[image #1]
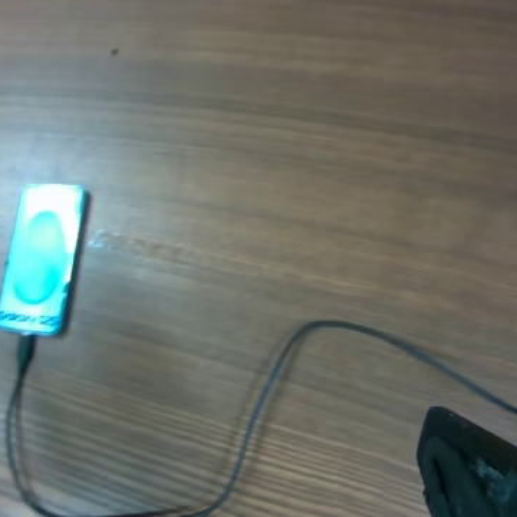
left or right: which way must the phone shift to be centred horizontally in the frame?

right

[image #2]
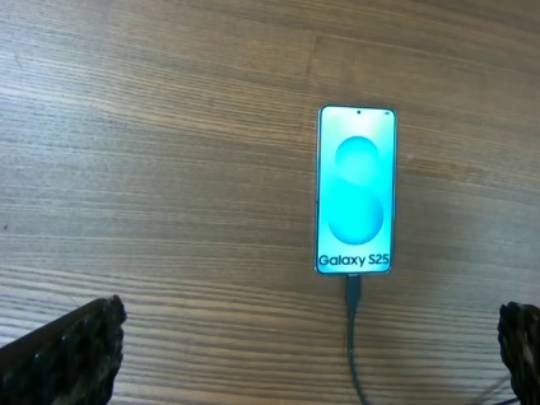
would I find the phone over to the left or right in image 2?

right

